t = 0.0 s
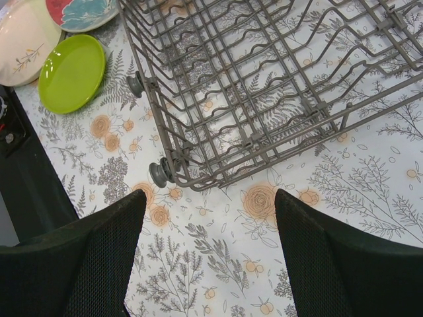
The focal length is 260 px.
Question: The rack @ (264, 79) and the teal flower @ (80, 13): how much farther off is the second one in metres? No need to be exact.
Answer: 0.13 m.

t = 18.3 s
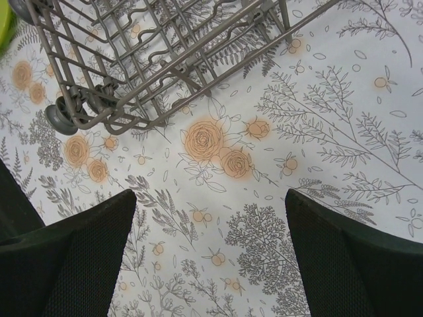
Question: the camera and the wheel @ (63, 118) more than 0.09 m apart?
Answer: Yes.

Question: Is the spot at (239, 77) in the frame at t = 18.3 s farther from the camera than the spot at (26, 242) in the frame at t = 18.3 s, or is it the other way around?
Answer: The spot at (239, 77) in the frame at t = 18.3 s.

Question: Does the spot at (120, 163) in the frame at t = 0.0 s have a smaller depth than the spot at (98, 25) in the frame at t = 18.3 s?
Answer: No.

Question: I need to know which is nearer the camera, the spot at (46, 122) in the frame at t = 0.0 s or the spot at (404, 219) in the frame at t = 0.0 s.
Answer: The spot at (404, 219) in the frame at t = 0.0 s.

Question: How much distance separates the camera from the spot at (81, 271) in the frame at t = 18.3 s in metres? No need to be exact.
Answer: 0.09 m.

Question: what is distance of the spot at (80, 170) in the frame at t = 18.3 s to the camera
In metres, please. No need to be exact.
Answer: 0.32 m.

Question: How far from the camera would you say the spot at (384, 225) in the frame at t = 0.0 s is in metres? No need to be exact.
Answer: 0.27 m.

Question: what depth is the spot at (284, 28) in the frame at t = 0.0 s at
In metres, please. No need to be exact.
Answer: 0.35 m.

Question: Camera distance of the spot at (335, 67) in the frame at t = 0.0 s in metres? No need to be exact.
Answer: 0.32 m.

